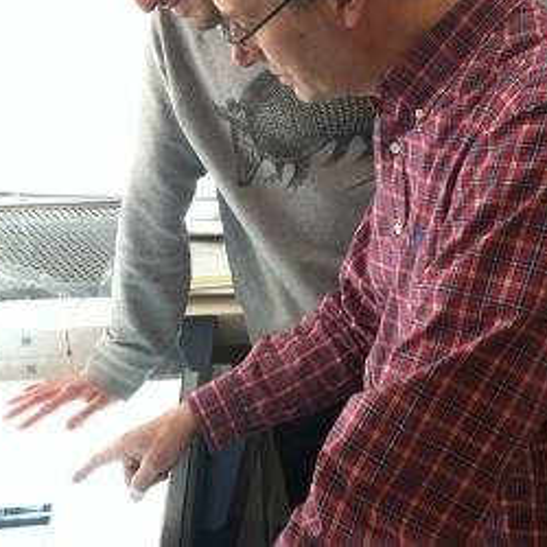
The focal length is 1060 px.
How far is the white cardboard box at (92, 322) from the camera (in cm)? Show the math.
Edge pixels: (101, 297), (74, 353)
Actual size ≈ 9.5 cm
Size in pixels = √((101 - 74)² + (353 - 297)²) = 62 px
Distance from the camera = focal length × actual size / size in pixels = 1060 × 9.5 / 62 = 162.4 cm
